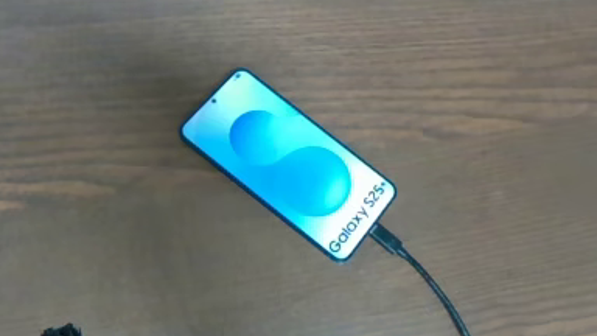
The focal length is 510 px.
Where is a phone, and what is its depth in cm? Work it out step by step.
Position in the image: (297, 168)
Opposite edges: (208, 99), (371, 227)
Apparent span = sqrt((371 - 208)**2 + (227 - 99)**2) = 207 px
Actual span ~ 15.5 cm
Depth = focal length * actual span / apparent span = 510 * 15.5 / 207 = 38.2 cm
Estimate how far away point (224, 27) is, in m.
0.411
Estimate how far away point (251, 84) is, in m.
0.389
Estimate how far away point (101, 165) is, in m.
0.360
